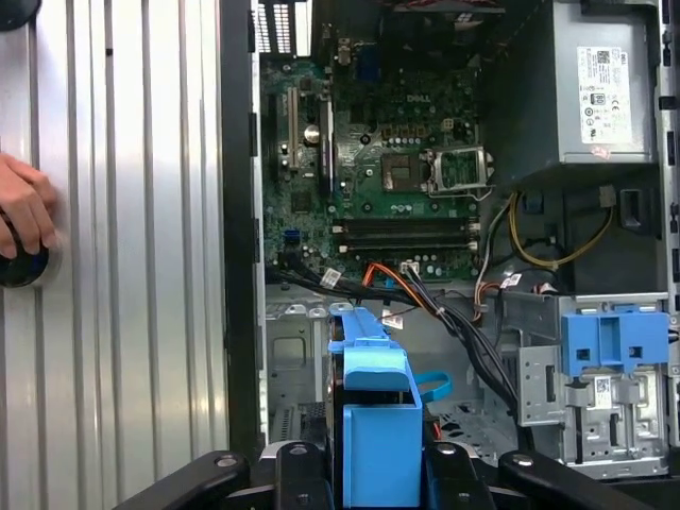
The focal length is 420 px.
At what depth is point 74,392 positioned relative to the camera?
45.1 centimetres

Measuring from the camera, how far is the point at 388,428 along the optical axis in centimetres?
11.1

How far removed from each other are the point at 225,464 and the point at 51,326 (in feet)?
1.465

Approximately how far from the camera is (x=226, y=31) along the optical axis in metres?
0.296

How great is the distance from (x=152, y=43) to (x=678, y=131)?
1.684 ft

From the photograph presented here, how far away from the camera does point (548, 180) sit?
1.316 feet

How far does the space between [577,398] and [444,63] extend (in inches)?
12.57

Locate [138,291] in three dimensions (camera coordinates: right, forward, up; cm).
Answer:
(-21.7, 45.9, -3.5)

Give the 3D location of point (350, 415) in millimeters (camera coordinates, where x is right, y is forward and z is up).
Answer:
(3, 109, -41)

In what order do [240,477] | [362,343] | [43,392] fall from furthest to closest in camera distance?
[43,392] → [362,343] → [240,477]

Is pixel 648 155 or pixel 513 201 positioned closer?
pixel 648 155

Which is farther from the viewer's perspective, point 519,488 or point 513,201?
point 513,201

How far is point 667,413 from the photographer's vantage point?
1.076 feet

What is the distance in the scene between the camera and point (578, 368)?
314 millimetres

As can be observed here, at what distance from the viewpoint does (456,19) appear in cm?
33.4

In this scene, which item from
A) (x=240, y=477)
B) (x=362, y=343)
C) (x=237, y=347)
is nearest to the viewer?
(x=240, y=477)

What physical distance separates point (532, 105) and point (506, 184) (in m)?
0.079

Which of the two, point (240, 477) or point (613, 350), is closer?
point (240, 477)

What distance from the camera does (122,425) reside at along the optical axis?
0.455 meters

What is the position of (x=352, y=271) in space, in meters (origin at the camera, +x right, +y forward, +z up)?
(0.016, 0.452, -0.012)

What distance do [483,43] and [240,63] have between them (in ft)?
0.727

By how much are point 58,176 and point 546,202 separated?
54.7cm

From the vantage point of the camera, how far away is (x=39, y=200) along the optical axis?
0.418m
